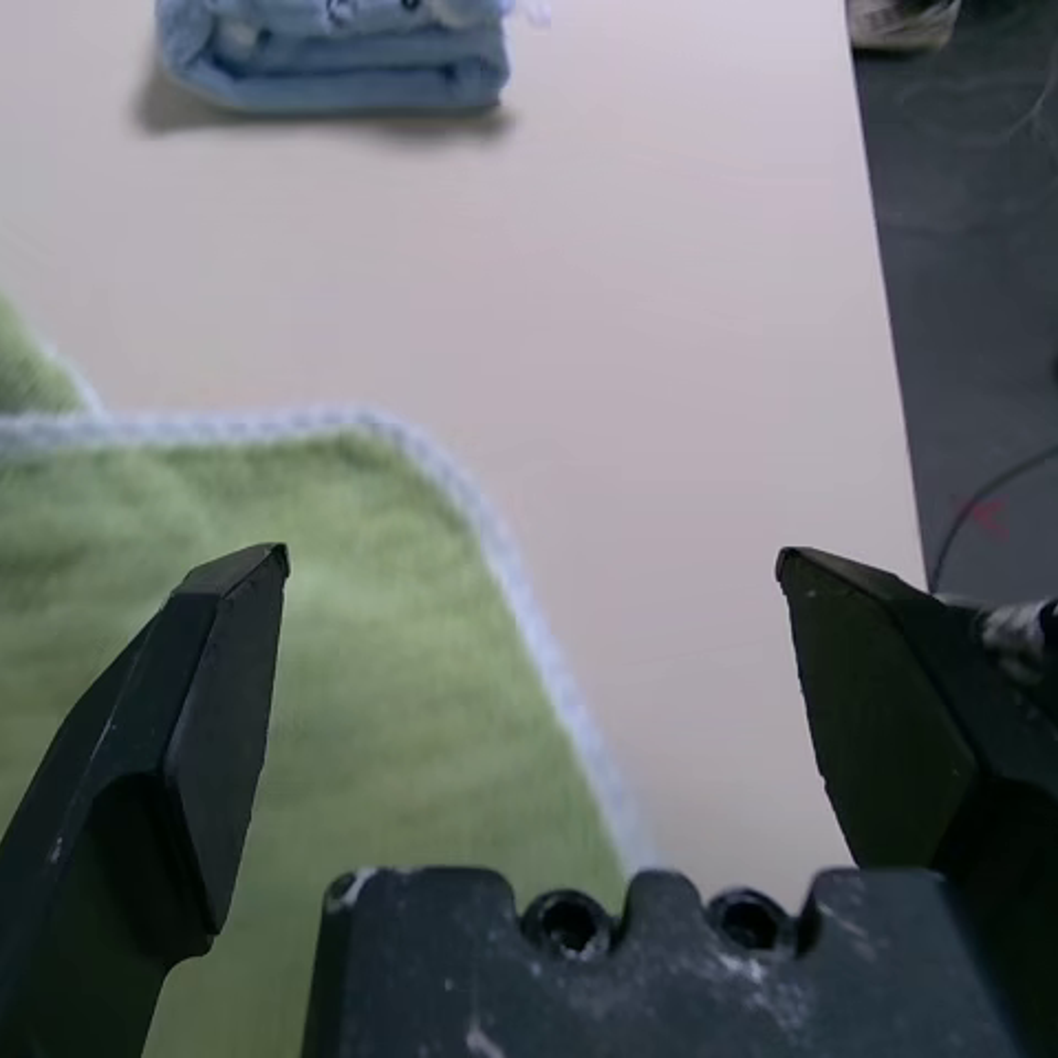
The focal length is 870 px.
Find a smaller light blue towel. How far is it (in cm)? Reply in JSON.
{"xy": [263, 56], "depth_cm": 35.4}
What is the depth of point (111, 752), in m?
0.076
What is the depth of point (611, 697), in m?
0.228
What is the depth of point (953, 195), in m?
1.593
